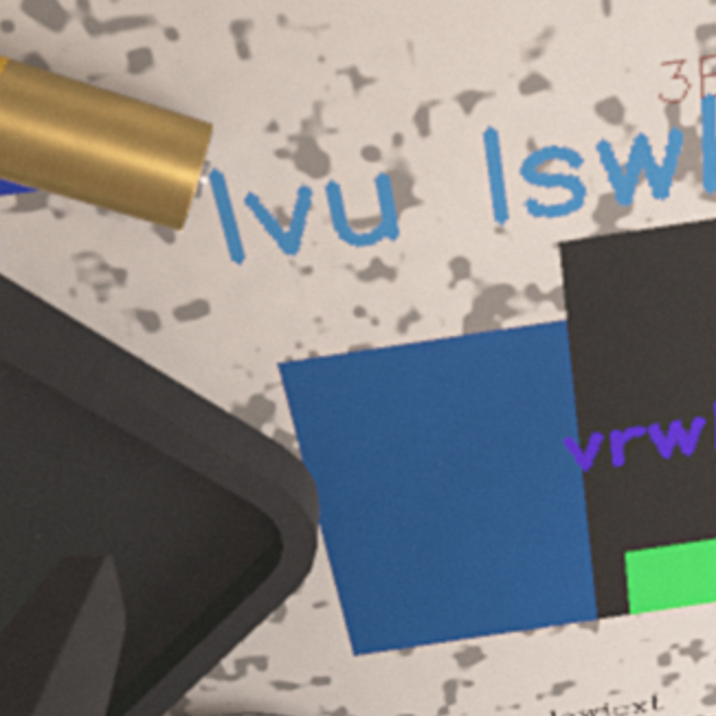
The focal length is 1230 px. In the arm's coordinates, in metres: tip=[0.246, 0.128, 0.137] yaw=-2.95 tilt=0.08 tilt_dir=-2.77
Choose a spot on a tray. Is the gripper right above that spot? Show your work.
Tray: at (1, 473)
Where the gripper would land: (511, 172)
Offset right in the image ≈ -0.098 m
Offset up in the image ≈ -0.057 m
Image right, in the arm's axes = (cos(yaw), sin(yaw)) = (cos(-2.95), sin(-2.95)) = (-0.982, -0.190)
Image up, in the arm's axes = (-sin(yaw), cos(yaw)) = (0.190, -0.982)
Move = offset right × image right + offset up × image up = -0.098 × (-0.982, -0.190) + (-0.057) × (0.190, -0.982) = (0.085, 0.075) m
Goal = tip + move = (0.246, 0.128) + (0.085, 0.075) = (0.331, 0.203) m
Length of the move = √(0.085² + 0.075²) = 0.113 m
Lined up (within 0.02 m)? 0.113 ≥ 0.02, so no
